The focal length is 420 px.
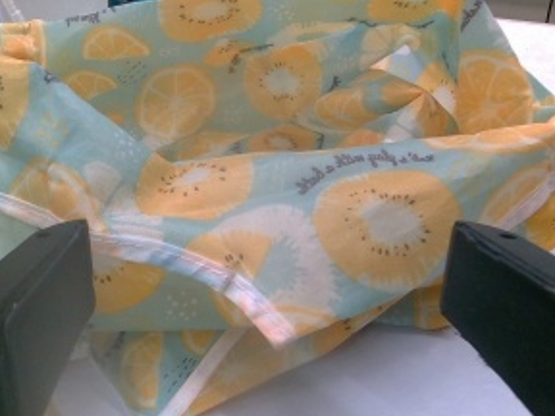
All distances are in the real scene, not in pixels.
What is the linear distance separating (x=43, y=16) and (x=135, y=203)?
19.77 inches

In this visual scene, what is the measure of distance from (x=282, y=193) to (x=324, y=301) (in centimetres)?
4.1

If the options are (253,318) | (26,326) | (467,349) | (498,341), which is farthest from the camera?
(467,349)

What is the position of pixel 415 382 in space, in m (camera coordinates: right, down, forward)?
(0.055, 0.070, 0.174)

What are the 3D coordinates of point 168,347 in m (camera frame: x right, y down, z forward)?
(-0.045, 0.057, 0.167)

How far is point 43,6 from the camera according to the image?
0.508 m

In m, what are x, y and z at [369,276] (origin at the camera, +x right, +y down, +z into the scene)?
(0.031, 0.024, 0.151)

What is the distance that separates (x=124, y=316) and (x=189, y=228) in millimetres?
42

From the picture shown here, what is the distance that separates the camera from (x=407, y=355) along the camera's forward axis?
183mm

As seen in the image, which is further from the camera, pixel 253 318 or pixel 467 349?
pixel 467 349

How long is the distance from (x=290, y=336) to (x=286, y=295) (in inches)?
0.52

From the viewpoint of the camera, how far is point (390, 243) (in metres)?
0.153

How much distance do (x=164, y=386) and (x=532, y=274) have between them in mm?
136

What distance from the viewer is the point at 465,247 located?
0.096 m

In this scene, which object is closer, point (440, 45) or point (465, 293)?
point (465, 293)

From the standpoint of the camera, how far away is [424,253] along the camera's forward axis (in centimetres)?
15.8

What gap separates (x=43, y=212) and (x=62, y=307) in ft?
0.272

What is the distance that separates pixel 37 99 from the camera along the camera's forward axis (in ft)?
0.491

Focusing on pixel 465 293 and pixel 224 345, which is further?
pixel 224 345

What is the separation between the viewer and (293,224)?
14.8 centimetres

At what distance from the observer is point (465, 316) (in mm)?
97

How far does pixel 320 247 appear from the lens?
147mm

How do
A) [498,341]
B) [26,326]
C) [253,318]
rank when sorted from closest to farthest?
[26,326] → [498,341] → [253,318]
